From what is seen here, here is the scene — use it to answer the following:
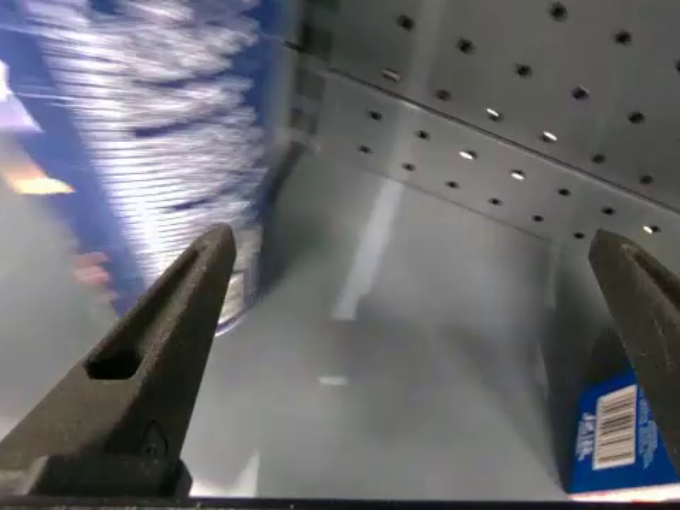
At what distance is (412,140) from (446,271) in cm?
7.1

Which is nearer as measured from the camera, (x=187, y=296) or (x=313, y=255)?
(x=187, y=296)

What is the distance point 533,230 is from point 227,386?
17.9 centimetres

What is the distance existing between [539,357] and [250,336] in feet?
0.473

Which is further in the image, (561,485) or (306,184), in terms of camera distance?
(306,184)

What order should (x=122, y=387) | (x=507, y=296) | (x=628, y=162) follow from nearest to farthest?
(x=122, y=387) < (x=628, y=162) < (x=507, y=296)

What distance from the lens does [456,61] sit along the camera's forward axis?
0.188 m

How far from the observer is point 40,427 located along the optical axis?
0.230 ft

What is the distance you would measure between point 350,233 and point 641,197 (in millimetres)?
147

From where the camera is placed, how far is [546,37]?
168 mm

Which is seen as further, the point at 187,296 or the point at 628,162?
the point at 628,162

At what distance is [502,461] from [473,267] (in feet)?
0.320

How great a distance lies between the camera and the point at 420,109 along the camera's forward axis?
0.706 feet

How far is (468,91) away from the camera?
19.9cm

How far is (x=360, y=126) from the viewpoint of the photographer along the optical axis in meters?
0.236

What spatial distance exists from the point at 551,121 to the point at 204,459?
20.4cm

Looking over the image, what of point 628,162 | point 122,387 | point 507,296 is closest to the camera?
point 122,387

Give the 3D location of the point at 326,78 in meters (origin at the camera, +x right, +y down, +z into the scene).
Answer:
(-0.006, -0.083, 0.219)

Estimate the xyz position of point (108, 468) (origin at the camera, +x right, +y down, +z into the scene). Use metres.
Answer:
(-0.031, 0.028, 0.065)

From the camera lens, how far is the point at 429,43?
0.611ft

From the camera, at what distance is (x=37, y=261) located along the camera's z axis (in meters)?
0.219

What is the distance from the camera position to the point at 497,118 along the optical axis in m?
0.205

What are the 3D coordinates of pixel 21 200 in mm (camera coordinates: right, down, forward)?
(-150, -26, 233)
